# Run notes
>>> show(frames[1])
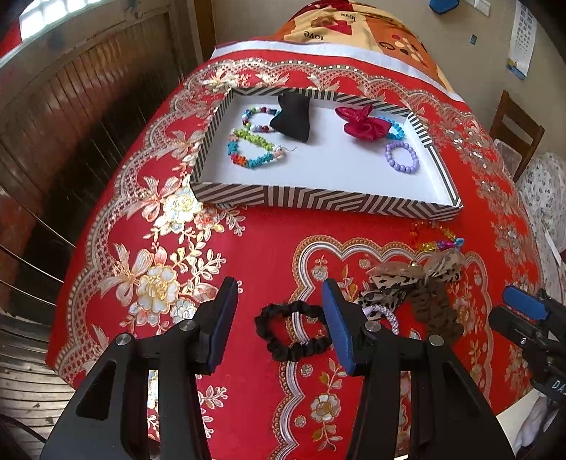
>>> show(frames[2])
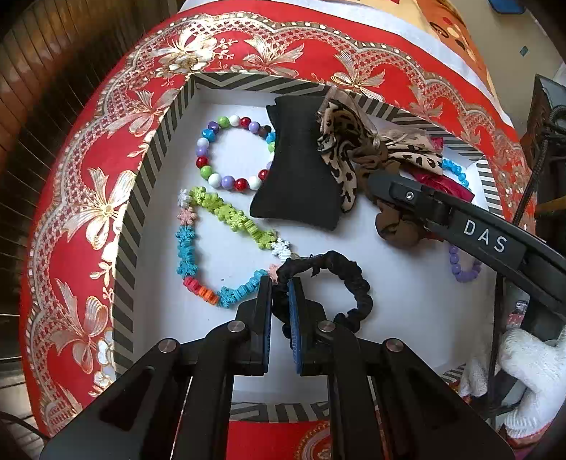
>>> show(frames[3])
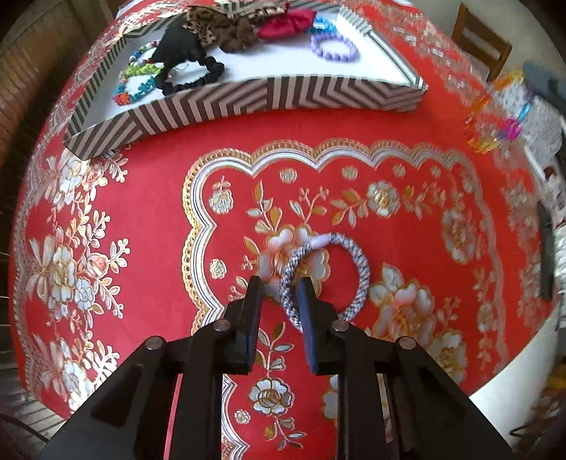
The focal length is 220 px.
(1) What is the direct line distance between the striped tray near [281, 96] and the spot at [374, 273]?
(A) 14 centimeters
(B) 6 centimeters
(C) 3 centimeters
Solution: A
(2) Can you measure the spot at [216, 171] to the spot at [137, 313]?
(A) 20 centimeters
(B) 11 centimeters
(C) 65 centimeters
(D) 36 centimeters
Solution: B
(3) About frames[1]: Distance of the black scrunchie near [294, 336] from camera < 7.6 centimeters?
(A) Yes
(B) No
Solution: B
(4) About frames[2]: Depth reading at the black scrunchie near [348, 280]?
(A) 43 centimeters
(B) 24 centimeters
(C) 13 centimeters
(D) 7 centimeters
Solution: C
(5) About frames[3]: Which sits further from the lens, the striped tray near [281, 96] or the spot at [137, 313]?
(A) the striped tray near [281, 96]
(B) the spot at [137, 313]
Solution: A
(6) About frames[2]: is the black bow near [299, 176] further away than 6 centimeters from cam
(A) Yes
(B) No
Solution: A
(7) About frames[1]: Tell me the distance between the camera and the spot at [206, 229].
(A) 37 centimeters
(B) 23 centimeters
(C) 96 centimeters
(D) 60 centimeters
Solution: B
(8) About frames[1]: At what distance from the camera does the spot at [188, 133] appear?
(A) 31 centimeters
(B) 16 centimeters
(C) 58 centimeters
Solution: A
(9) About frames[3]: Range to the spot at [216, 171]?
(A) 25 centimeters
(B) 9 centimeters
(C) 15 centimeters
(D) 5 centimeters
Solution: C
